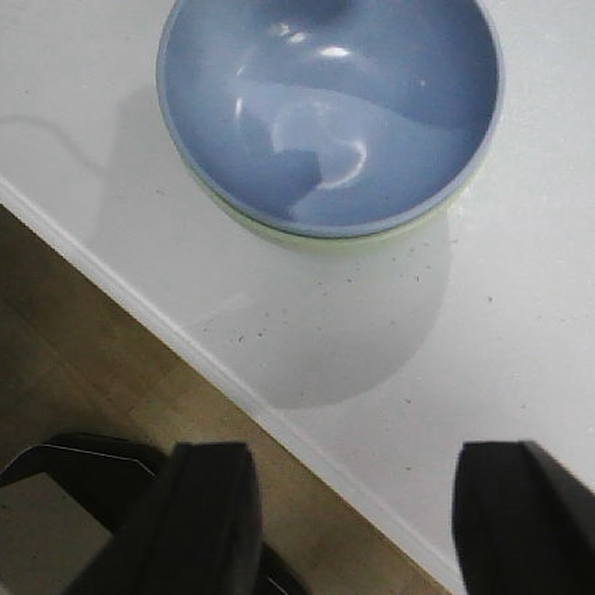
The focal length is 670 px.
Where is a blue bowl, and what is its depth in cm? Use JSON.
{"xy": [334, 116], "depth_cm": 33.1}
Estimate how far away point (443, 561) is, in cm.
28.2
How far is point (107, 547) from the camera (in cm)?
8.5
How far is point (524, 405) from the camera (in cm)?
30.2
